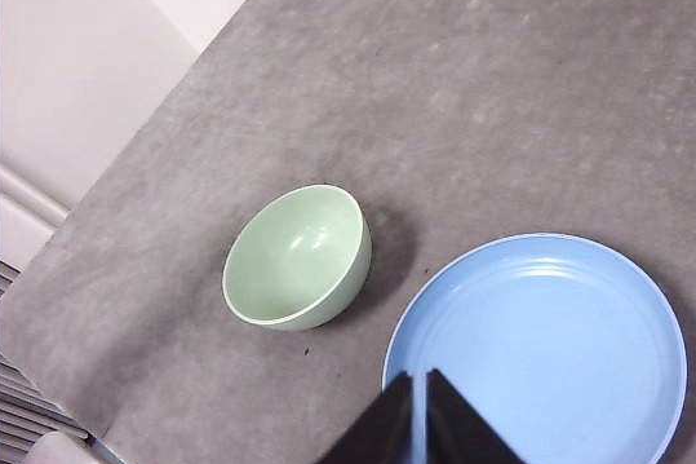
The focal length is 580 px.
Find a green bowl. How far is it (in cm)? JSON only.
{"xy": [296, 268], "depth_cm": 54.1}
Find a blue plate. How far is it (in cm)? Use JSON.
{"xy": [554, 335], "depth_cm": 40.6}
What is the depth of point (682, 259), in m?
0.40
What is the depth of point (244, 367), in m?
0.51
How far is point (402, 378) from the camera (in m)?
0.12
